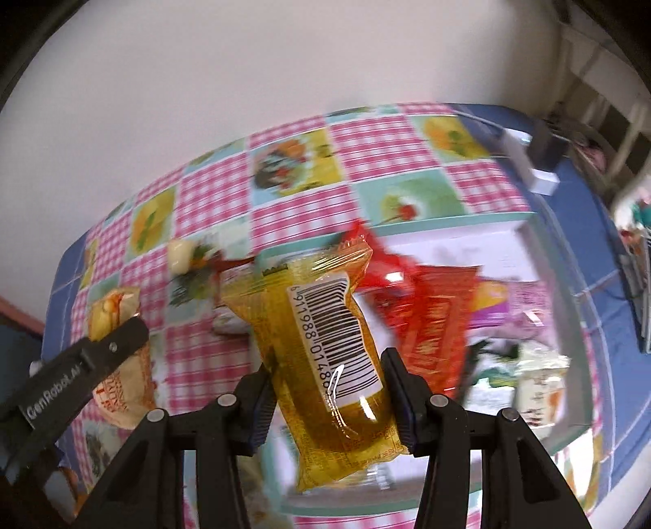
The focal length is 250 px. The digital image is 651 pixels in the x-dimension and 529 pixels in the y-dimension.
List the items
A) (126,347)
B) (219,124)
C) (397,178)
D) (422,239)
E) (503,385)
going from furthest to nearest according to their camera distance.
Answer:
(219,124) → (397,178) → (422,239) → (503,385) → (126,347)

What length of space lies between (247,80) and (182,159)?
0.594 ft

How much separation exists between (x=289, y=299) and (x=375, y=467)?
0.511ft

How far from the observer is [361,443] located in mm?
79

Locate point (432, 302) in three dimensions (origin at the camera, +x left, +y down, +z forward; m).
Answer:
(-0.080, 0.012, 0.185)

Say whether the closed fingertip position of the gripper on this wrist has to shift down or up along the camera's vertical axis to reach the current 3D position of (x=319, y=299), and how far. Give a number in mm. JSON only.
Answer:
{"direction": "up", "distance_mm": 32}

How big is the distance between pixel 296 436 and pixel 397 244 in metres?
0.194

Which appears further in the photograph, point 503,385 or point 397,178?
point 397,178

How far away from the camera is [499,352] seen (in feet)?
0.518

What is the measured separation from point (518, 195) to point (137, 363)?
0.417 meters

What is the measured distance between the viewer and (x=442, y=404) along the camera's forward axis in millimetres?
70

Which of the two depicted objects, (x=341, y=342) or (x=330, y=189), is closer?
(x=341, y=342)

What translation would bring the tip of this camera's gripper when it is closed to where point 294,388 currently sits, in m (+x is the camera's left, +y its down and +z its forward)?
(0.014, -0.001, -0.046)

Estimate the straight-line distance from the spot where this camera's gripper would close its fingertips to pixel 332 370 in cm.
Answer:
4.9

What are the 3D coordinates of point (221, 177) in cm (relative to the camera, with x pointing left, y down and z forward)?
(15.9, -15.9, 31.8)

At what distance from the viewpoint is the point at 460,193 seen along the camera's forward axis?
0.252 m

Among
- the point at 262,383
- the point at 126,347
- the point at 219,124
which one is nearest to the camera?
the point at 262,383

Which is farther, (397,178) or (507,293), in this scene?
(397,178)

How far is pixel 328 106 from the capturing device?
0.326m

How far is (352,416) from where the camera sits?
0.079 meters

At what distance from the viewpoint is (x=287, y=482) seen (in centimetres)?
16.1

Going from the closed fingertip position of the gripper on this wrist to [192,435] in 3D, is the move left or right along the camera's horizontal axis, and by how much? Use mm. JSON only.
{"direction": "left", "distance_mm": 44}

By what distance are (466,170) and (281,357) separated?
0.317 m

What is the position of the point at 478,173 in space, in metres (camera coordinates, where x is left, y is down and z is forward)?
(-0.193, -0.147, 0.260)

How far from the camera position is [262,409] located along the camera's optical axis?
77 mm

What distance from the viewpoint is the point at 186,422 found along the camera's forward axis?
64 mm

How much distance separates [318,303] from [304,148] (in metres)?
0.298
